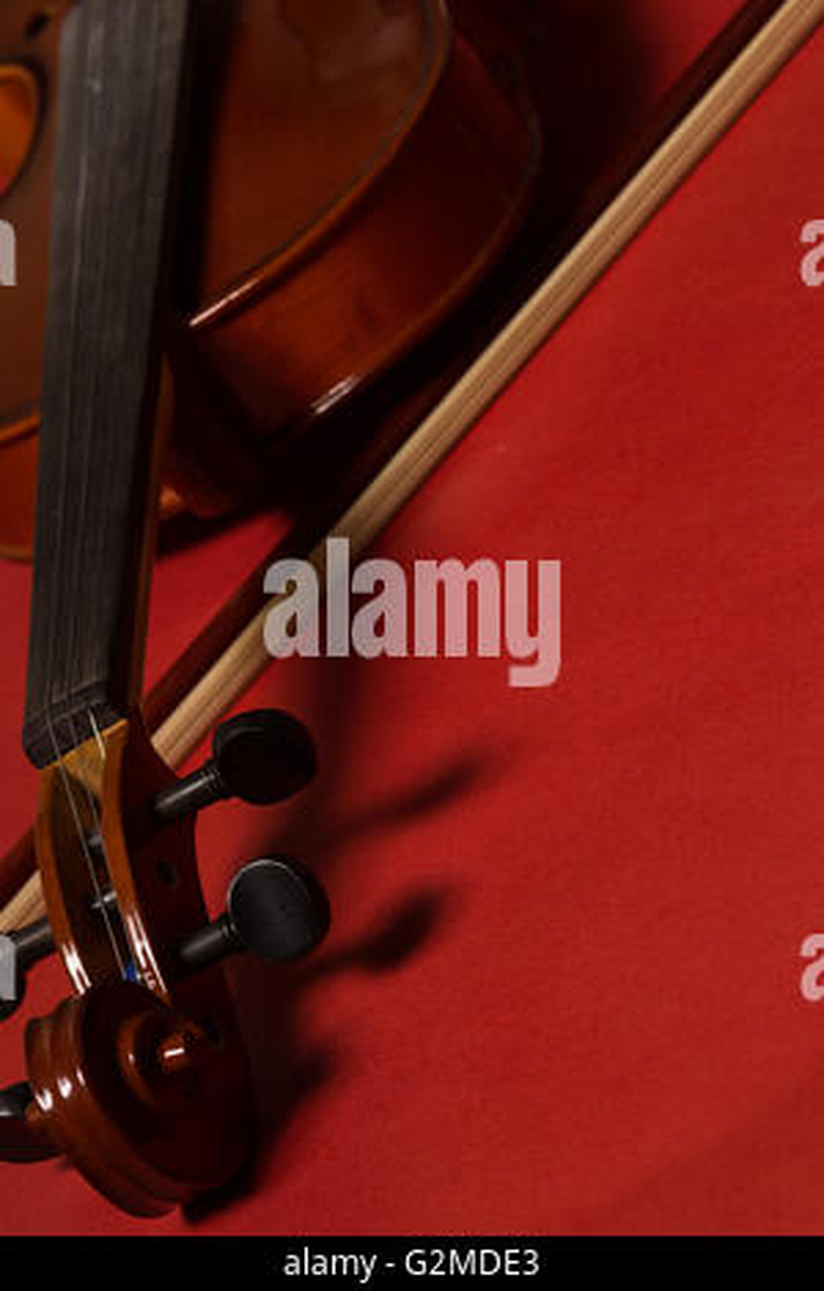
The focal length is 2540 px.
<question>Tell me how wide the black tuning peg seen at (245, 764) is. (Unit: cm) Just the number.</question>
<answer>2.2</answer>
